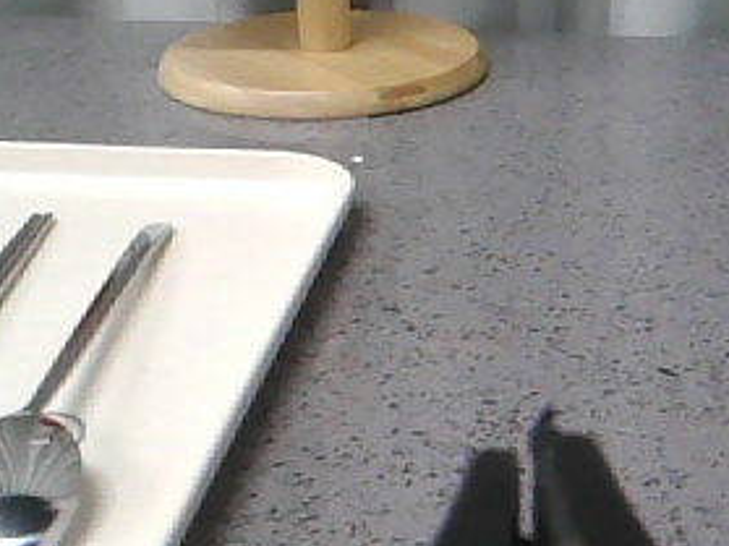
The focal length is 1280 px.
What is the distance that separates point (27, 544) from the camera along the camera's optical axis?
0.285 m

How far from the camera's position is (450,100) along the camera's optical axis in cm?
55.8

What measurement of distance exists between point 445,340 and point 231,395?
72 mm

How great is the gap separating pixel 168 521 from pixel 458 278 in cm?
15.1

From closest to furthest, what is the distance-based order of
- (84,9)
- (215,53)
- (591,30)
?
(215,53)
(591,30)
(84,9)

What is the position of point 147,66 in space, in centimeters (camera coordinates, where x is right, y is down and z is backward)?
(-10.2, -9.8, -62.0)

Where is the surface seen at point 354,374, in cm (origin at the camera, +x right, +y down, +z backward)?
(-0.3, 2.7, -34.9)

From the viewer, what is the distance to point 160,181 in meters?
0.472

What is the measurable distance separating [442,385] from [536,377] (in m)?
0.025

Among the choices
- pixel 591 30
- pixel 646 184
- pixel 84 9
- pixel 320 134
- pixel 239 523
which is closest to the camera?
pixel 239 523

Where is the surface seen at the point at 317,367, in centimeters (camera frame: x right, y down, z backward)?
(-1.2, 2.5, -35.4)

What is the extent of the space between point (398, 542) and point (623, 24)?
0.432 m

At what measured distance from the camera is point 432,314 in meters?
0.379

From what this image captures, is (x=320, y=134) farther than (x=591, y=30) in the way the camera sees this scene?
No

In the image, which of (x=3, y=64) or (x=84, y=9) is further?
(x=84, y=9)

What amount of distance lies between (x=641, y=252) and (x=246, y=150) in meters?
0.174

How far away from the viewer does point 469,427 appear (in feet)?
1.059

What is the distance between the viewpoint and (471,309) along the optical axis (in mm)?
379

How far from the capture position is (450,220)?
44.0 cm

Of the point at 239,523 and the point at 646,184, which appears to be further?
the point at 646,184

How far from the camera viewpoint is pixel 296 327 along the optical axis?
1.231ft

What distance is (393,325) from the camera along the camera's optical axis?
1.226 ft
